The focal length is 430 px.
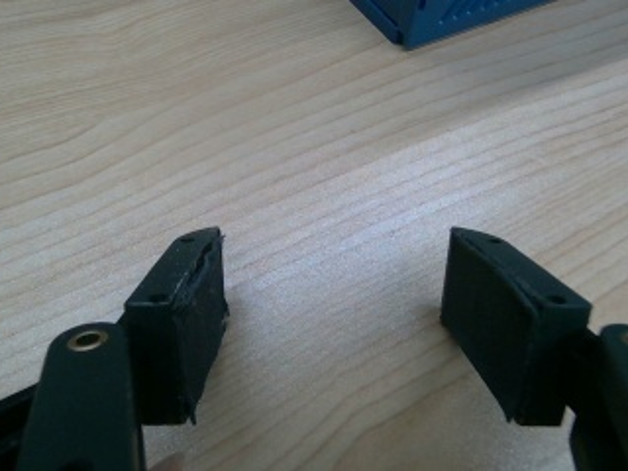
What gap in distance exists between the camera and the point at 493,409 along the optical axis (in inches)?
3.87

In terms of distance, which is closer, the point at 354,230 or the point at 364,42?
the point at 354,230

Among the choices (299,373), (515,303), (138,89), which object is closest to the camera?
(515,303)

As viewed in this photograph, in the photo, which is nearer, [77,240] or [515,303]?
[515,303]

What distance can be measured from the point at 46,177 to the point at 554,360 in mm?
140

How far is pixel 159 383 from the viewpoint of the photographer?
0.223 feet

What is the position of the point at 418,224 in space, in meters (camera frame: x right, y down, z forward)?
(0.030, -0.003, 0.123)

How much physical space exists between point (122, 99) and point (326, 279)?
0.321 feet

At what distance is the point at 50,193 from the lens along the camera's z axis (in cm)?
12.4

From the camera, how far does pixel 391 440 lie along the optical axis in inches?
3.70

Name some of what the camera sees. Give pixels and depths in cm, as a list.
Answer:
- rack (424, 24): 15.4 cm

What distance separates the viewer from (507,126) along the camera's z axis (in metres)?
0.143

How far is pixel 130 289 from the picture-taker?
110mm

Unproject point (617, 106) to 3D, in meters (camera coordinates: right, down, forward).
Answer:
(0.103, -0.044, 0.150)

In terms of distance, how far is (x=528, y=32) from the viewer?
170 mm

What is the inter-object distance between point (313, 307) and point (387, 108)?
0.249ft

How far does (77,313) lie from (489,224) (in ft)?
0.375

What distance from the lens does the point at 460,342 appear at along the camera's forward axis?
0.097 m
